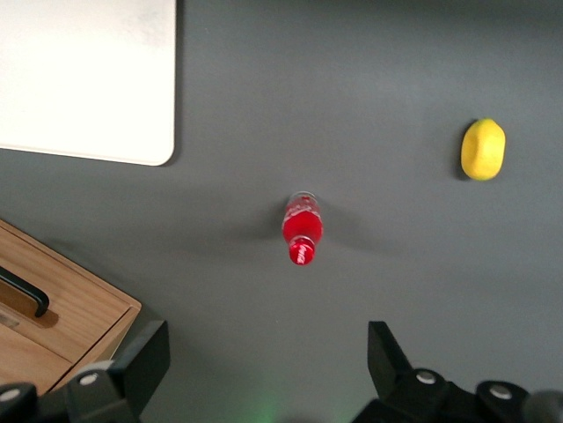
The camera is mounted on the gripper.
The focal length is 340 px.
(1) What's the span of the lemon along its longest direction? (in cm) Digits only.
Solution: 8.6
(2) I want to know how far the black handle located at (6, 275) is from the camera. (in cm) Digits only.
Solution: 46.0
